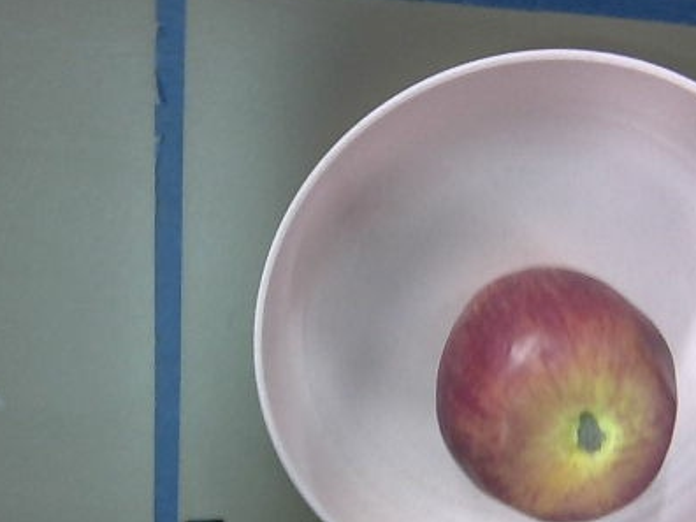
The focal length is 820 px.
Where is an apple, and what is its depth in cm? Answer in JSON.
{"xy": [558, 375], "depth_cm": 22.9}
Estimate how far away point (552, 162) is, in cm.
27.5
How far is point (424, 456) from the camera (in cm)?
31.2
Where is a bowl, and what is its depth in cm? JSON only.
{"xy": [596, 164], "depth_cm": 27.4}
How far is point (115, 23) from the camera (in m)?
0.271
